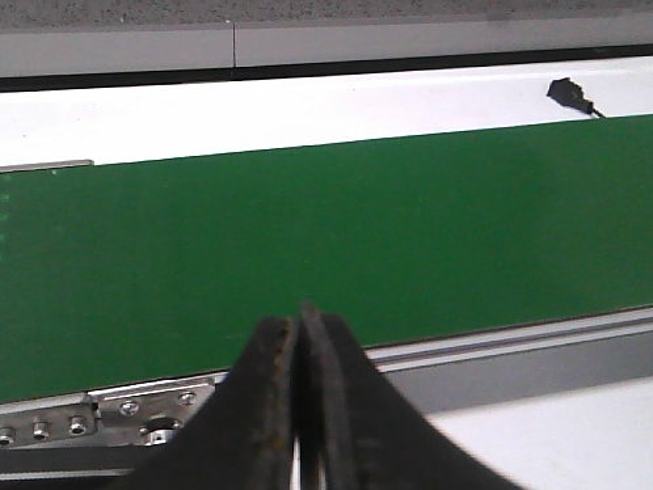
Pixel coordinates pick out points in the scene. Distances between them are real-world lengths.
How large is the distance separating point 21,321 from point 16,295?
0.017 metres

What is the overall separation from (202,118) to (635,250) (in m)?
0.331

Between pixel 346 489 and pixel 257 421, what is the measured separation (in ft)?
0.051

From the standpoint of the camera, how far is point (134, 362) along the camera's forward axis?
285mm

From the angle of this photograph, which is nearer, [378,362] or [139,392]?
[139,392]

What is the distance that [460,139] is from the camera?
41.6 centimetres

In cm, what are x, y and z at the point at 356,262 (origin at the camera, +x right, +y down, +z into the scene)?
(1.5, 0.9, 33.6)

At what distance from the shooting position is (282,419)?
84mm

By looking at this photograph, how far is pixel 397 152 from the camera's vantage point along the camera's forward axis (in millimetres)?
402

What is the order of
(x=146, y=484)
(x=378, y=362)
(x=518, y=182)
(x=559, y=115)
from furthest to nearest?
(x=559, y=115) > (x=518, y=182) > (x=378, y=362) > (x=146, y=484)

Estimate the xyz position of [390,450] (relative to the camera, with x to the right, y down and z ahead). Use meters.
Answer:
(0.007, 0.023, 0.076)

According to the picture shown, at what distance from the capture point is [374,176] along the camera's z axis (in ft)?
1.263

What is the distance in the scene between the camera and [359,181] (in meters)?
0.380

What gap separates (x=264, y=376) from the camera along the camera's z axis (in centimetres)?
9.5

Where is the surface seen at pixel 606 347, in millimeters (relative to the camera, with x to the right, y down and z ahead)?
(165, 60, 395)

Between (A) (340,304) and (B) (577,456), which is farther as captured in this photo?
(B) (577,456)

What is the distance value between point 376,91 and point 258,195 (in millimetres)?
245

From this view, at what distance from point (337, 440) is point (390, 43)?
21.38 inches

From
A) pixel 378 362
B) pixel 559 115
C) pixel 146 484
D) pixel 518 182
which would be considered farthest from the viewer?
pixel 559 115

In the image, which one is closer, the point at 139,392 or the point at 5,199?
the point at 139,392

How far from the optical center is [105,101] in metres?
0.525

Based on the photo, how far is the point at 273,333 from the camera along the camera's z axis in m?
0.111

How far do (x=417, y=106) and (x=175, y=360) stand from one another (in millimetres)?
351
